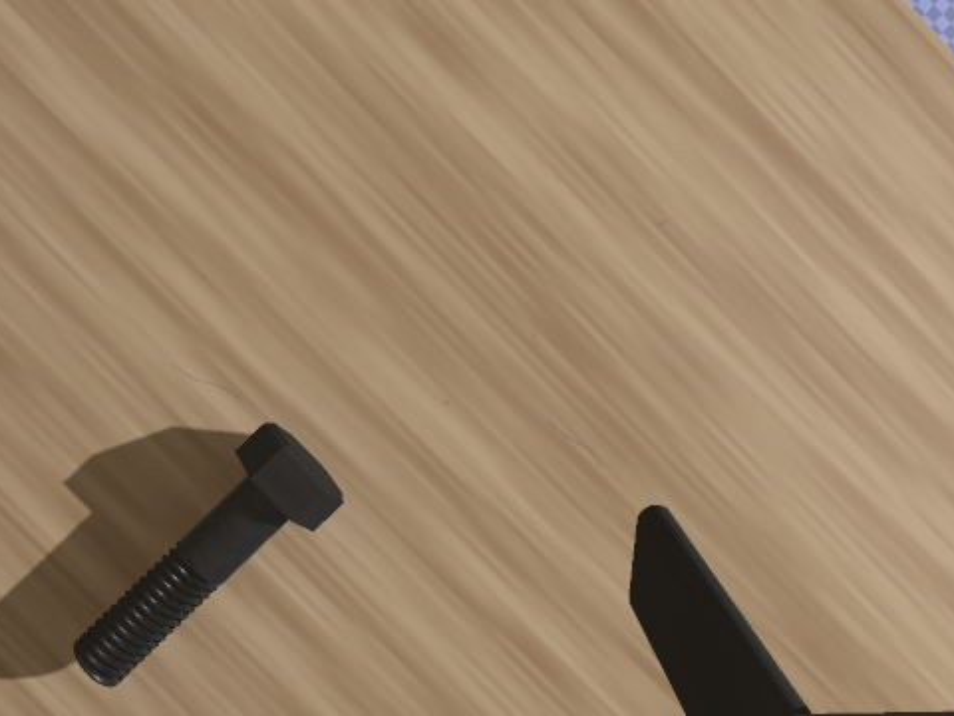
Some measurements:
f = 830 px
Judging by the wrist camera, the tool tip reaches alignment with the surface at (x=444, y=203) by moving up.
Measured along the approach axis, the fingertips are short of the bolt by 1.5 in.
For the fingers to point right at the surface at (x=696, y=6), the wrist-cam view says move up.
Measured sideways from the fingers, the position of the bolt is 0.7 in left.
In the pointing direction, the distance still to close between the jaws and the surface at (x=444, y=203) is 2.9 in.
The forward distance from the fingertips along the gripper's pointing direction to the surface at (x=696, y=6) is 3.5 in.
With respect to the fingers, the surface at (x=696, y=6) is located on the right.
